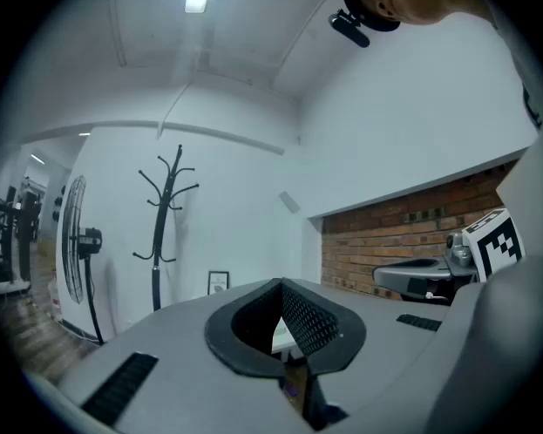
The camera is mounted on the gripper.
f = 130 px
Which one's further back, point (325, 253) or point (346, 187)?

Point (325, 253).

Which one's further back, point (291, 103) or point (241, 189)?

Point (291, 103).

Which one's further back, point (367, 157) or point (343, 213)?

Point (343, 213).

What's the depth to point (235, 275)? No need to be exact. Spell it out.

Nine hundred eighty-one millimetres.

How far apart, point to point, are point (367, 157) and point (241, 189)? No need to be exact. Spell it out.

Nine hundred sixty-four millimetres.

Point (291, 103) to point (343, 213), how far? No need to be exact. Spell it out.

One thousand seven hundred six millimetres.

Checking: how far is point (346, 187) from point (235, 275)? No need to be exact. Spell it out.

One thousand twenty-seven millimetres.

